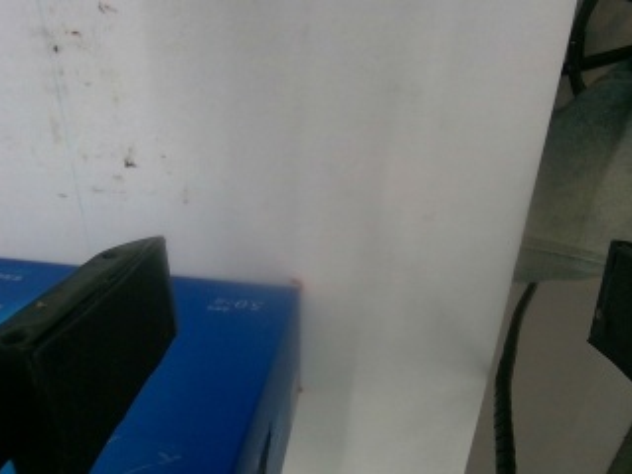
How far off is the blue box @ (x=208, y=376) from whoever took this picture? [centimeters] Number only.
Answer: 22.1
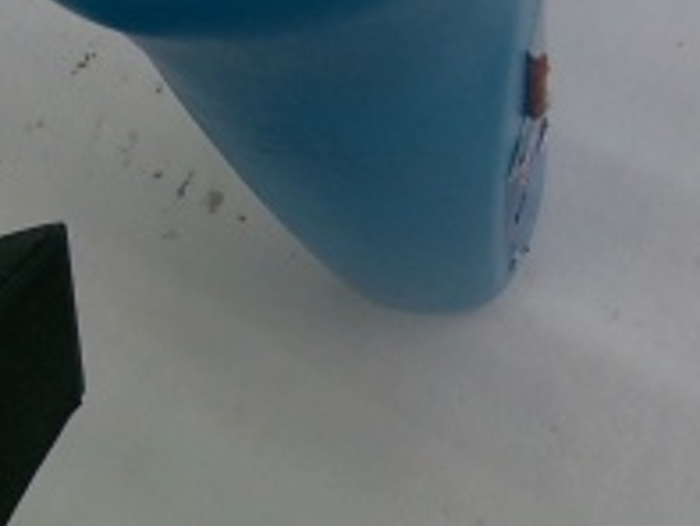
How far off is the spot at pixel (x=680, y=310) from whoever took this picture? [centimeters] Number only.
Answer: 18.8
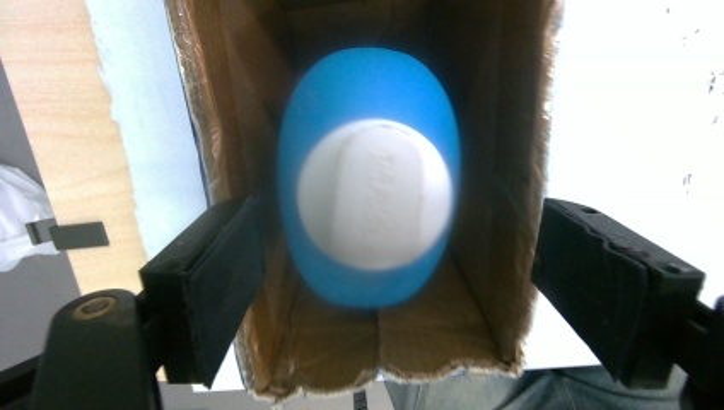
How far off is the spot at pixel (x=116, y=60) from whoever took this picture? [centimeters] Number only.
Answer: 25.6
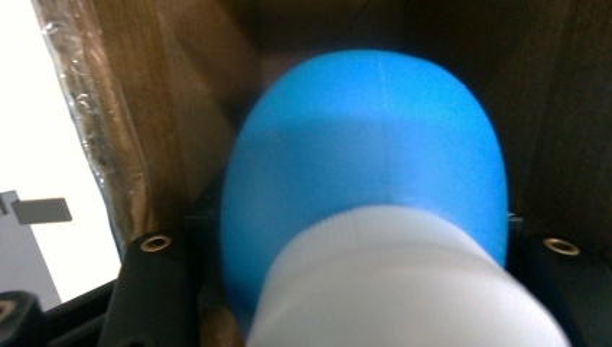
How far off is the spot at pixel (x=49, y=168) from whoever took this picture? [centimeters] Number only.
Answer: 25.2
